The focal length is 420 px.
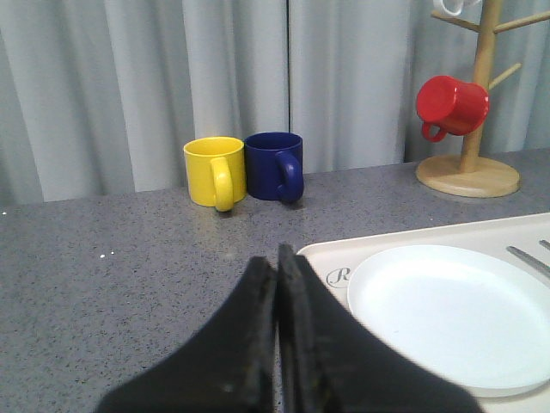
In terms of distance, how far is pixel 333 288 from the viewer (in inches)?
17.00

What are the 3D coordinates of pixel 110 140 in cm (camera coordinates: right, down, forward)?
(-26.6, -7.5, 68.0)

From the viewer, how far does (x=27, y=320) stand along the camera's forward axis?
41.1cm

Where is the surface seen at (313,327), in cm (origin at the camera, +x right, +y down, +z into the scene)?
(0.7, 2.6, 7.8)

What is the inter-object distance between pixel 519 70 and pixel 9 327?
79.5cm

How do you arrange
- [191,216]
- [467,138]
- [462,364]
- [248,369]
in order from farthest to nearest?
[467,138] > [191,216] > [462,364] > [248,369]

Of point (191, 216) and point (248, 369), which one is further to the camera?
point (191, 216)

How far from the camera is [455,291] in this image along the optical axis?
41.9cm

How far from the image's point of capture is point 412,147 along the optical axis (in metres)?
0.745

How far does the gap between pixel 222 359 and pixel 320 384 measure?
1.6 centimetres

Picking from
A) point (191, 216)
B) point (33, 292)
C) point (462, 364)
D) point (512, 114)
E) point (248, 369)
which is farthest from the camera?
point (512, 114)

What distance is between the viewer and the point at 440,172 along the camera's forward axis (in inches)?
26.29

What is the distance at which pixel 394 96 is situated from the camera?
0.683 m

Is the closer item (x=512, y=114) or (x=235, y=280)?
(x=235, y=280)

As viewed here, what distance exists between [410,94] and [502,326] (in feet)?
1.409

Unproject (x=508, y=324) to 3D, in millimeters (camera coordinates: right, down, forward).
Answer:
(205, 121, 374)

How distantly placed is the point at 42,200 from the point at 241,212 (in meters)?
0.333

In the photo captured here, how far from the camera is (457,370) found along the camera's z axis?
333 millimetres

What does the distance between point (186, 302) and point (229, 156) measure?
0.229 metres

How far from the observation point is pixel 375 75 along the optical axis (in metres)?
0.668

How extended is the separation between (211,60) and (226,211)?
0.736ft

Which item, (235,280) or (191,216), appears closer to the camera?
(235,280)

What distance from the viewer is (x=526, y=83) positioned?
0.717 metres
